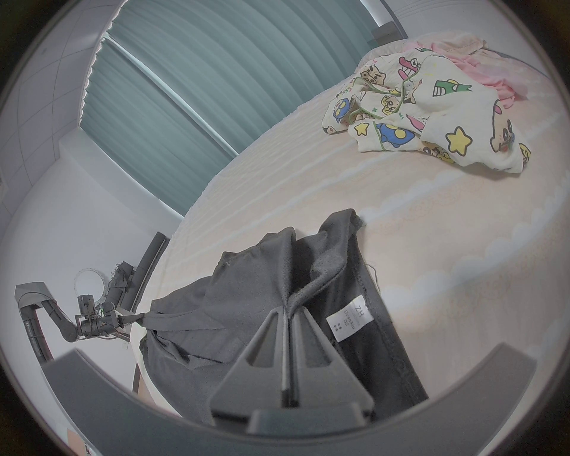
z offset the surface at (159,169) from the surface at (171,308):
135.8 centimeters.
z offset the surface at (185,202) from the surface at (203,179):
31.0 centimeters.
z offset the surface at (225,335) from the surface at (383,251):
5.3 centimeters.
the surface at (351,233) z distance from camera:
12.2 centimeters.
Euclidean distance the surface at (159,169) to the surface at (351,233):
244.3 centimeters.
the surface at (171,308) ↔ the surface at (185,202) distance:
232.1 centimeters.
